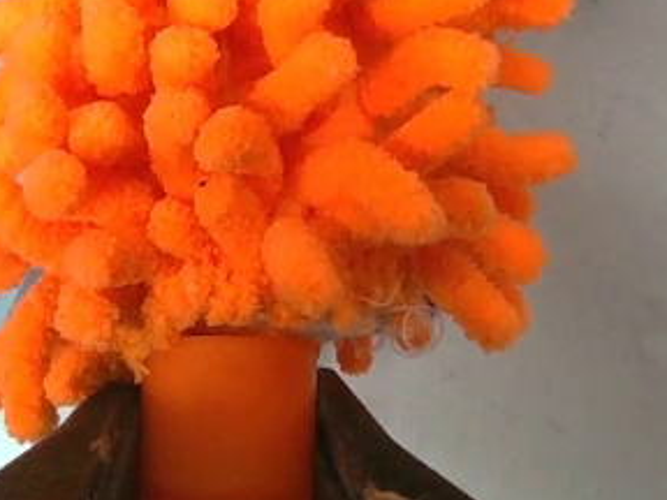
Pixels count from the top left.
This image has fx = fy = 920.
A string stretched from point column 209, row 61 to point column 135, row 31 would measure 1.0cm.
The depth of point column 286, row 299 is 10.8cm.
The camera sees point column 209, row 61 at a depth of 10.8cm.
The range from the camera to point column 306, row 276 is 10.6cm.
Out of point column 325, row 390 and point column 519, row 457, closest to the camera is point column 325, row 390.
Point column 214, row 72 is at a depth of 11.0cm.
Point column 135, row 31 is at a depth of 10.8cm.
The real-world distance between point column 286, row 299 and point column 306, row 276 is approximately 0.4cm.
